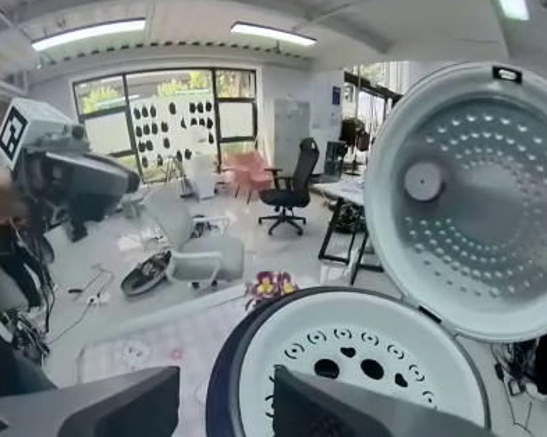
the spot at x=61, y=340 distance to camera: 90.4 centimetres
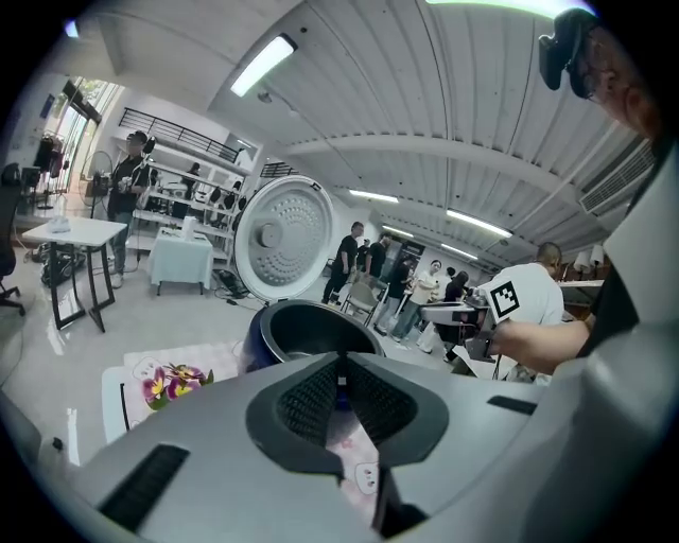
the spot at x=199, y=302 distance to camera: 150.7 centimetres
